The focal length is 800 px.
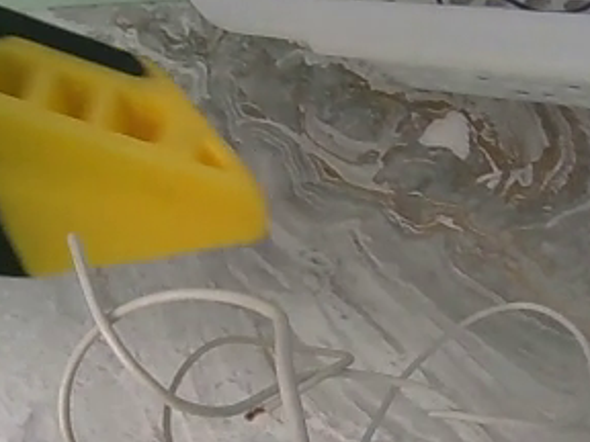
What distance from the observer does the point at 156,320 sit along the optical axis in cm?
34.5

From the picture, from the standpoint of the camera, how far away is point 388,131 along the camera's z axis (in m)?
0.328

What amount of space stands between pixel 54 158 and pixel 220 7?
11.0 cm

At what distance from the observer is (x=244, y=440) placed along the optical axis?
30.5cm

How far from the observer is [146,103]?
0.157 m

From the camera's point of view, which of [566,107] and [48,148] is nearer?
[48,148]

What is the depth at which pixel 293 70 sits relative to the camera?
36.2cm

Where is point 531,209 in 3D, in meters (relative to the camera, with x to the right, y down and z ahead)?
(0.085, -0.004, 0.288)

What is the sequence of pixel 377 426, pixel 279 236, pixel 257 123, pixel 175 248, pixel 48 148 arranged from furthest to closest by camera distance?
pixel 257 123, pixel 279 236, pixel 377 426, pixel 175 248, pixel 48 148

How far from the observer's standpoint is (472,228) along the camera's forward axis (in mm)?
295

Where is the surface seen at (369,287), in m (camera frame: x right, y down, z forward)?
(0.029, 0.026, 0.306)

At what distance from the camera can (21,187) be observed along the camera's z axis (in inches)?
6.24

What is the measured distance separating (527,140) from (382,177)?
5.8 cm

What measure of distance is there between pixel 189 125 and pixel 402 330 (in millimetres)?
161

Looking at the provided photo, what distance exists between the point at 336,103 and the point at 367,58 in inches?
5.02

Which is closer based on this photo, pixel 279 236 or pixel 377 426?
pixel 377 426

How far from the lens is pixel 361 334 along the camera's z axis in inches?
11.80

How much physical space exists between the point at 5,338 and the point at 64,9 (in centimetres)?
18.8

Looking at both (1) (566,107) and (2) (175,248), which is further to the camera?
(1) (566,107)

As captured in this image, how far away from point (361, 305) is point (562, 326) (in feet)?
0.245

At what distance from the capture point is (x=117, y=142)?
149 mm

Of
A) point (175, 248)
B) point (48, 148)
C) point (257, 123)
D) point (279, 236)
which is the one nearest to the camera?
point (48, 148)

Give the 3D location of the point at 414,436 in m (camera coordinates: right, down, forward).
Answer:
(0.042, 0.076, 0.276)
